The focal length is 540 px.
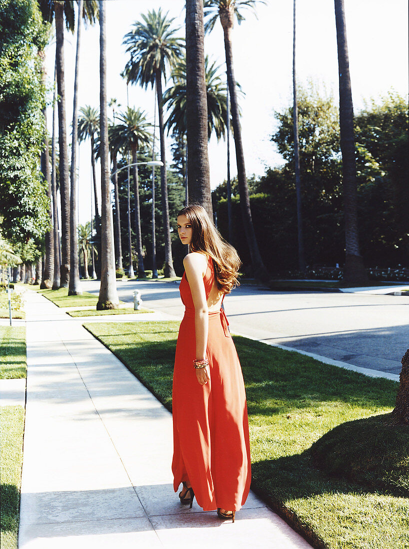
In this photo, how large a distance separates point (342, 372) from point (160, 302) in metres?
15.8

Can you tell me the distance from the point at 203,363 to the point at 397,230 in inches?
1050

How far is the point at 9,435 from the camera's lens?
509cm

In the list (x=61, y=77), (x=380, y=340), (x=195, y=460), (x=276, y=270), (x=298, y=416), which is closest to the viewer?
(x=195, y=460)

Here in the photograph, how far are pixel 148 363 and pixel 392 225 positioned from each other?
22.7 metres

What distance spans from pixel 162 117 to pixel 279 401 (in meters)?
43.5

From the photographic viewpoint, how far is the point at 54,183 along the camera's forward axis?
156 feet

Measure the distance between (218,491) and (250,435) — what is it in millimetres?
1707

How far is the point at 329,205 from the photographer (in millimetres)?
34781

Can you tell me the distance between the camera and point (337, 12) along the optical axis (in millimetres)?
23969

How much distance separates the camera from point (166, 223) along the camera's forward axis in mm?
48594

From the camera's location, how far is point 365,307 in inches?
628

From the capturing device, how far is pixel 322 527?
126 inches

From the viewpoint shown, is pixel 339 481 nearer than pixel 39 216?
Yes

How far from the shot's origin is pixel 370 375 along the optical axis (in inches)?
296

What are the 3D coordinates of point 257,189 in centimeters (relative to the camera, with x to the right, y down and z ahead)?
(502, -811, 5172)

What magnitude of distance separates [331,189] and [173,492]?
33315mm

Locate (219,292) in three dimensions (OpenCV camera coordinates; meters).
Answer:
(0.10, 0.12, 3.62)

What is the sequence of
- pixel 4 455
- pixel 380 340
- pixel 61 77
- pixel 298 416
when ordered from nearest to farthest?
pixel 4 455
pixel 298 416
pixel 380 340
pixel 61 77

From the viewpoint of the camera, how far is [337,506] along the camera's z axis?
3.44m

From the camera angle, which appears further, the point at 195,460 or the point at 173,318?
the point at 173,318

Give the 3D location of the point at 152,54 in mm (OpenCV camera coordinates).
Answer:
(-4536, -19347, 47656)
